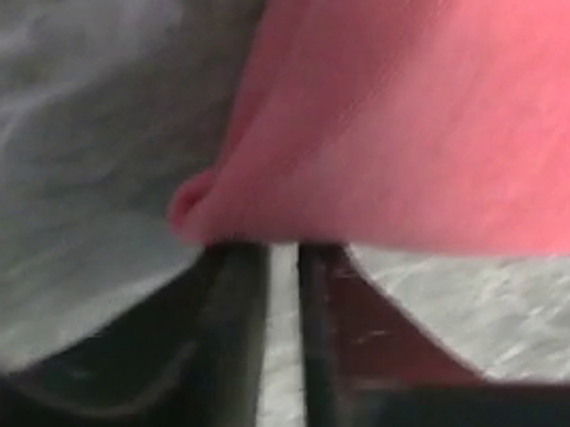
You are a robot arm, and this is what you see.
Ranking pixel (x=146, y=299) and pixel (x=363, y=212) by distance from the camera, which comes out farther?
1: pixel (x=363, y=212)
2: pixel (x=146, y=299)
1
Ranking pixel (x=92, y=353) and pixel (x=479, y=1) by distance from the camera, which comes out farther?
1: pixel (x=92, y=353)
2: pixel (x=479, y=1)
2
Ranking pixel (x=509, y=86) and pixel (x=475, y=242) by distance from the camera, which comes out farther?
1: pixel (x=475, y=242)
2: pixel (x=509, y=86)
1
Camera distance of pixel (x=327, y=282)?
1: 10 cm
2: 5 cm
1
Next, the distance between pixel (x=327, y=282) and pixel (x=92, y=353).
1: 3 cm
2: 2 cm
1
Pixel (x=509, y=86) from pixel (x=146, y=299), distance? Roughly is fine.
7 cm
